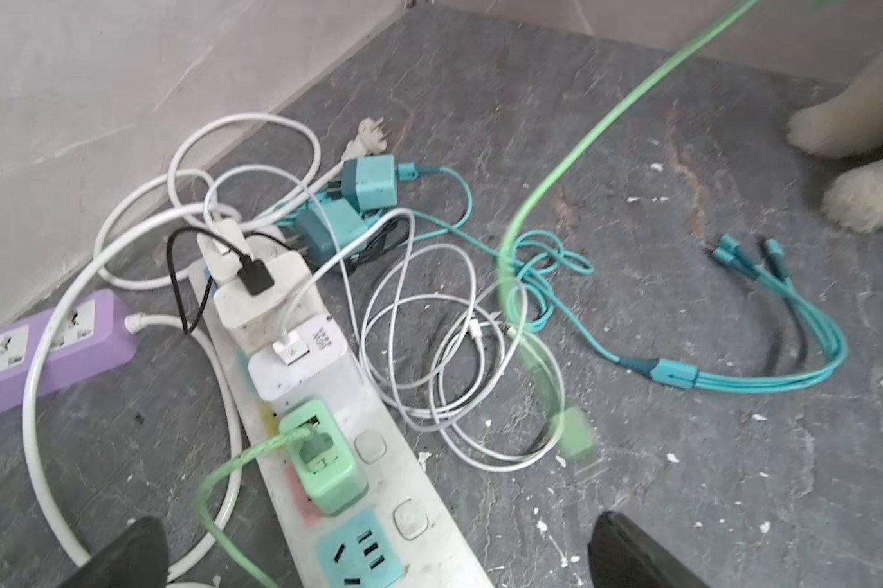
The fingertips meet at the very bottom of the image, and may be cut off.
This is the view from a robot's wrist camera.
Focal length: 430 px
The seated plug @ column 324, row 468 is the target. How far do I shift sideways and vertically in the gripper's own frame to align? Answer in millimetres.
23 millimetres left, 63 millimetres down.
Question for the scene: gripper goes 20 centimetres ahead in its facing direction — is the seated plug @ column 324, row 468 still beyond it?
No.
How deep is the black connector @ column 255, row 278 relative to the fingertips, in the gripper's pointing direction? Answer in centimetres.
15.4 centimetres.
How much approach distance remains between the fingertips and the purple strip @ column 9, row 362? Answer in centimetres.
20.0 centimetres.
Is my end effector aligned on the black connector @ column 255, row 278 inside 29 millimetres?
No.
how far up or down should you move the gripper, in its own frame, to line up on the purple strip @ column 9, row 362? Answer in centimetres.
8.9 centimetres down.
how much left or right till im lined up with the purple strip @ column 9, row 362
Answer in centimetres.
26.4 centimetres left.
